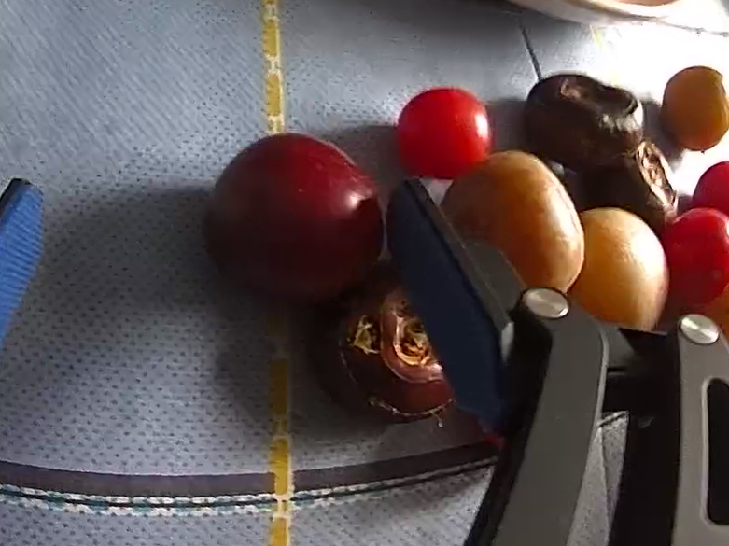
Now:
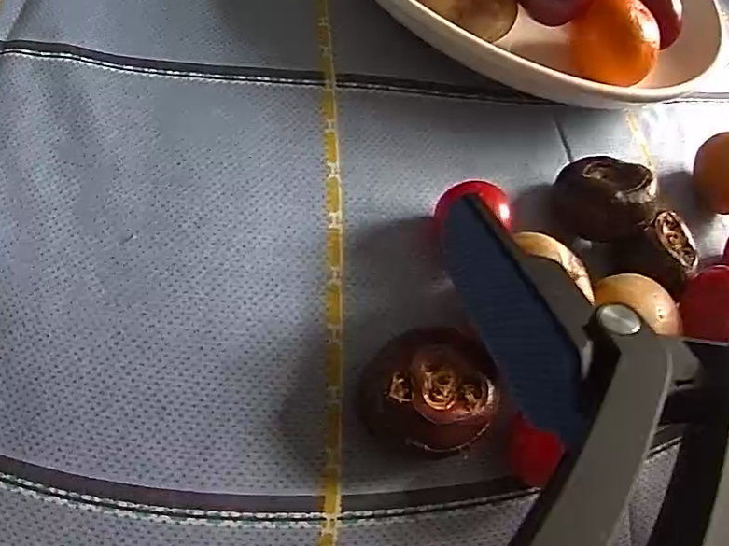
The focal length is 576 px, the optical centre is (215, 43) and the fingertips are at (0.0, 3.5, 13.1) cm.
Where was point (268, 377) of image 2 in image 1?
[199, 326]
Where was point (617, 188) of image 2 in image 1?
[601, 110]
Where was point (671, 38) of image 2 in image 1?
out of view
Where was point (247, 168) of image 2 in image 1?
[171, 60]
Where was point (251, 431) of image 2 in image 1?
[181, 395]
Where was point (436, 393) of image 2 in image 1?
[409, 344]
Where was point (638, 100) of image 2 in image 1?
[613, 15]
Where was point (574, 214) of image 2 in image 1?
[551, 136]
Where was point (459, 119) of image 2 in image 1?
[418, 15]
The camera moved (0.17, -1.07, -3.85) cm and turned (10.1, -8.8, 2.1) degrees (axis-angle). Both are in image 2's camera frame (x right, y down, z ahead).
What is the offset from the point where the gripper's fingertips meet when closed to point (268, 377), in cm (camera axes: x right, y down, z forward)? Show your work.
Match in image 1: (199, 326)
Lens distortion: too large to triangulate
Depth ≈ 15.0 cm
Right of the camera ≈ 1.6 cm
Down from the camera ≈ 9.9 cm
From the fingertips = (right, down, depth) − fingertips = (1.6, 9.9, 15.0) − (0.0, 3.5, 13.1) = (1.6, 6.4, 1.9) cm
If I closed now, would that point be between the fingertips? no
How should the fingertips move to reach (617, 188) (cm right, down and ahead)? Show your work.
Match in image 1: (601, 110)
Lens distortion: too large to triangulate
Depth ≈ 16.4 cm
Right of the camera ≈ 14.4 cm
Down from the camera ≈ 5.2 cm
From the fingertips = (right, down, depth) − fingertips = (14.4, 5.2, 16.4) − (0.0, 3.5, 13.1) = (14.4, 1.7, 3.3) cm
If I closed now, would that point be between the fingertips? no
